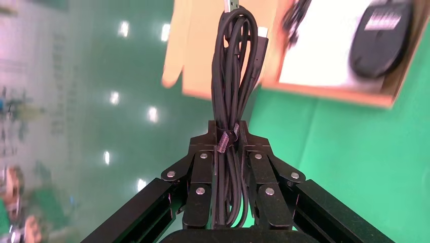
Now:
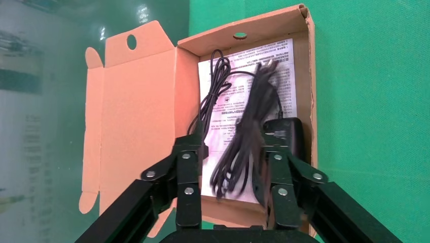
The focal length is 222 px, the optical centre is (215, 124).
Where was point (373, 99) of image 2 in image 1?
out of view
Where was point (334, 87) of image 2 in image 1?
out of view
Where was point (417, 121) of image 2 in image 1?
out of view
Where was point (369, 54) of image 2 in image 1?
out of view
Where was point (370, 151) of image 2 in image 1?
out of view
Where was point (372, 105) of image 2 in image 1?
out of view
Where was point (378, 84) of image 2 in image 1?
out of view
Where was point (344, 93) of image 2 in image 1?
out of view
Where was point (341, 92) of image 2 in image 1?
out of view
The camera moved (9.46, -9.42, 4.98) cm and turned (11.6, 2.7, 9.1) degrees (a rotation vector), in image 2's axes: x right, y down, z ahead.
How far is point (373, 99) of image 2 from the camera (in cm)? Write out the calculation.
In image 1: out of view, so can't triangulate
Depth by eye: about 21.0 cm
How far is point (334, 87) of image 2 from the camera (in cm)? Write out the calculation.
In image 1: out of view, so can't triangulate
Depth by eye: about 22.9 cm
